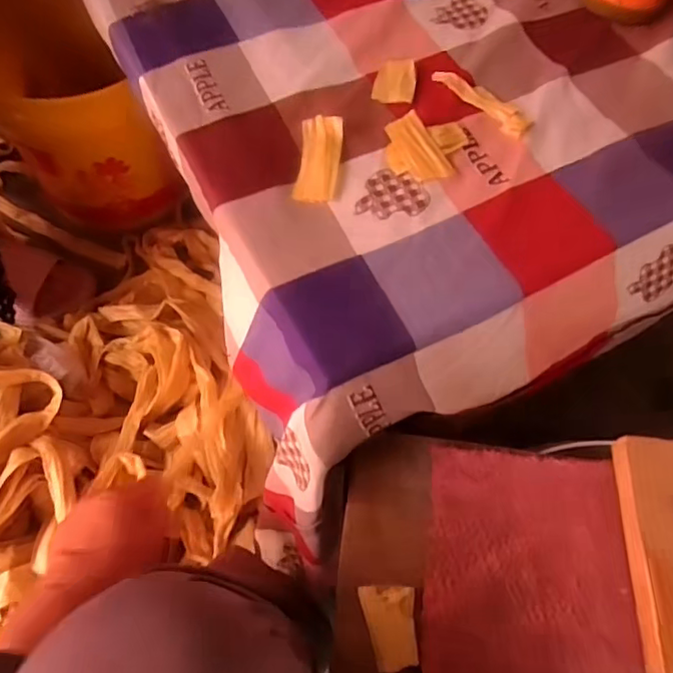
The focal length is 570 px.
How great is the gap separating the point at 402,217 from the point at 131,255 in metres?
0.586

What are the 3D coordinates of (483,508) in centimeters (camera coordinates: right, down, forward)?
(9.3, 10.9, 36.1)

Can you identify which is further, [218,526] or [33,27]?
[33,27]

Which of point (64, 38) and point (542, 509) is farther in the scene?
point (64, 38)

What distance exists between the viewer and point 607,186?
38.5 centimetres

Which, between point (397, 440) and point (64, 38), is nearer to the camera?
point (397, 440)

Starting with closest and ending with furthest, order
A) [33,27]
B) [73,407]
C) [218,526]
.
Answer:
[218,526], [73,407], [33,27]

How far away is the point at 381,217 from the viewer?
364mm

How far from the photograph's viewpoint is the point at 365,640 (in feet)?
1.073

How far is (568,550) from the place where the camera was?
1.155 ft

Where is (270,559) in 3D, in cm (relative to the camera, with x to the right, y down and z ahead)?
(-6.2, 21.0, 53.8)

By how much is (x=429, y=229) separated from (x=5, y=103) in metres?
0.674

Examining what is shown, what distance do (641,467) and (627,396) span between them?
47.9cm

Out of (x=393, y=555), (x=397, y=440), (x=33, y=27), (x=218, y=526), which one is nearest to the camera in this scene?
(x=393, y=555)

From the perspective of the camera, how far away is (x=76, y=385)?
2.143 feet

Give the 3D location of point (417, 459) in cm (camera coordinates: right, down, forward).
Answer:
(5.3, 8.1, 37.7)

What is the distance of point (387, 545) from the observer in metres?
0.351

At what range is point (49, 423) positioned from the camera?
579mm

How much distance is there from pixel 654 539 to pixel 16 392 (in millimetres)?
585

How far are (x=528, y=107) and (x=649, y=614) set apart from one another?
34.4 cm

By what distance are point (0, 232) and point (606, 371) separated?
86.4cm

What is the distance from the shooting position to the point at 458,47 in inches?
18.02

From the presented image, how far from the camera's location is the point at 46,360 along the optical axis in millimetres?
657
